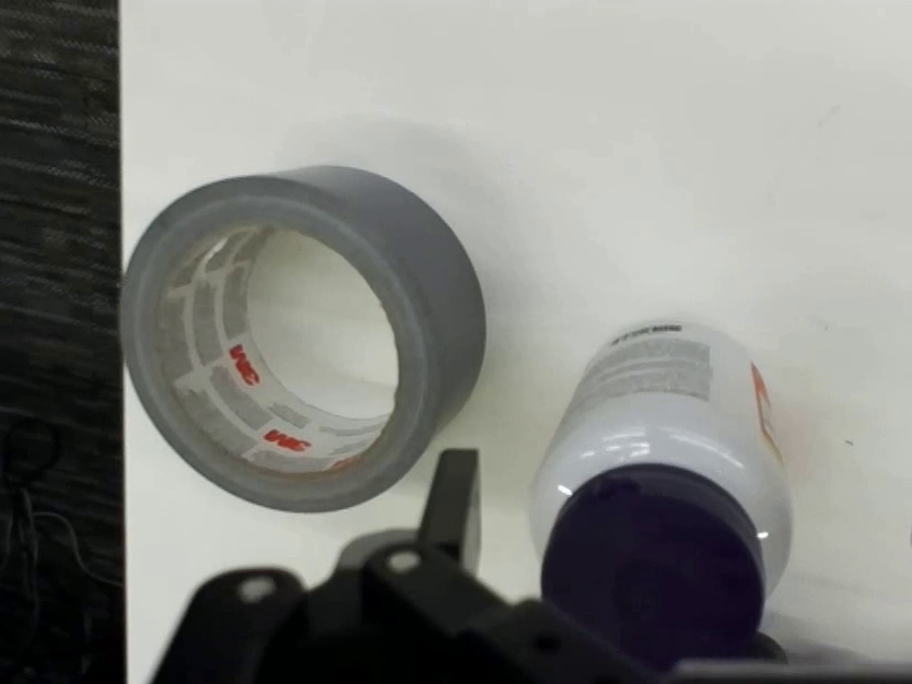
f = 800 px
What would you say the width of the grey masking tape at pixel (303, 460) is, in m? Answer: The grey masking tape at pixel (303, 460): about 0.111 m.
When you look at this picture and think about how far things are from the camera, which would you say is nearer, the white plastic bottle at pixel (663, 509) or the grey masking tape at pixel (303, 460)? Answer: The white plastic bottle, it seems.
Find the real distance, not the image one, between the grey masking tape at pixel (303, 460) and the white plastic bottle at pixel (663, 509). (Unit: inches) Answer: Just about 5.5 in.
